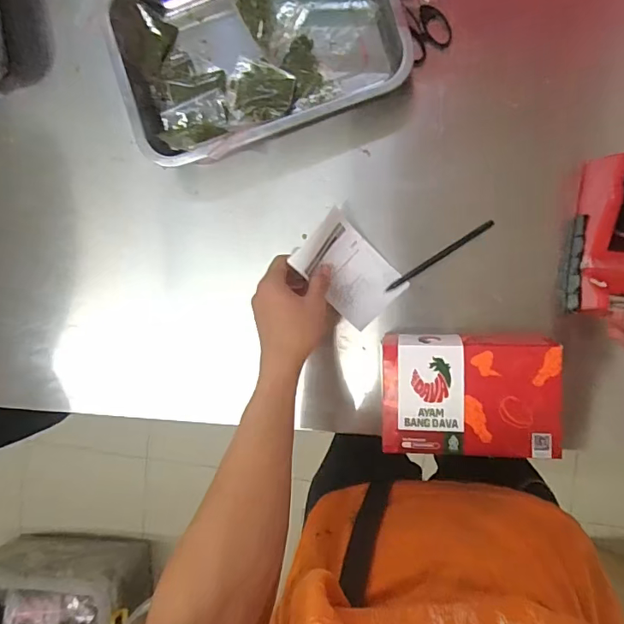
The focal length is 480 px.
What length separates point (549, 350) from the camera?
455mm

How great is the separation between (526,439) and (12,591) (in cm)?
145.1

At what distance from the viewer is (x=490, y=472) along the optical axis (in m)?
0.68

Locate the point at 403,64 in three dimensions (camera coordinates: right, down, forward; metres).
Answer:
(0.095, -0.254, 0.473)

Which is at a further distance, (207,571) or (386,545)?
(386,545)

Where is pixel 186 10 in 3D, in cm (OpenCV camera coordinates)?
(-14.6, -35.5, 56.3)

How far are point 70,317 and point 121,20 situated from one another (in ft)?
3.41

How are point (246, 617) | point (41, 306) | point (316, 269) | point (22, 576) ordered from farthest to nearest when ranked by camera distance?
point (22, 576), point (41, 306), point (316, 269), point (246, 617)

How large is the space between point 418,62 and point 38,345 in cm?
117.0

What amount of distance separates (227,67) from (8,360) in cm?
92.3

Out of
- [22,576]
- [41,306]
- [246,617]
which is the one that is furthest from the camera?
[22,576]

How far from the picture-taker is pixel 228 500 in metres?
0.38

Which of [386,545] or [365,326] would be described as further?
[365,326]

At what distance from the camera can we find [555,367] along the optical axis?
0.45m

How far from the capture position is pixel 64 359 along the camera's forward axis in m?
1.41

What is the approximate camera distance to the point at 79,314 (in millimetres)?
1419

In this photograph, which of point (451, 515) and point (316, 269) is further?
point (316, 269)

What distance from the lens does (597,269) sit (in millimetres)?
441

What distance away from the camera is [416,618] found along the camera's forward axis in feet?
1.06

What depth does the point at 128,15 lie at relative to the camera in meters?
0.54

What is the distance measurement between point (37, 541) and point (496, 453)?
4.662 feet

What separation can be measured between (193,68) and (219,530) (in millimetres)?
493

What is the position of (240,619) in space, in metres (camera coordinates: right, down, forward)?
(-0.046, 0.204, 0.334)
